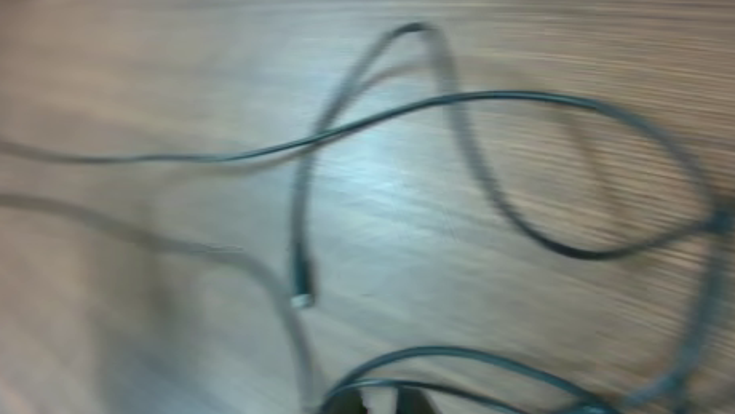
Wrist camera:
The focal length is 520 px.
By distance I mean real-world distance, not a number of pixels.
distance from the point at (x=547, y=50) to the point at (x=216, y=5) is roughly 25.9 cm
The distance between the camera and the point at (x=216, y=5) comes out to 40.1 cm.
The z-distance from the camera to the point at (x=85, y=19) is 49.6 cm.
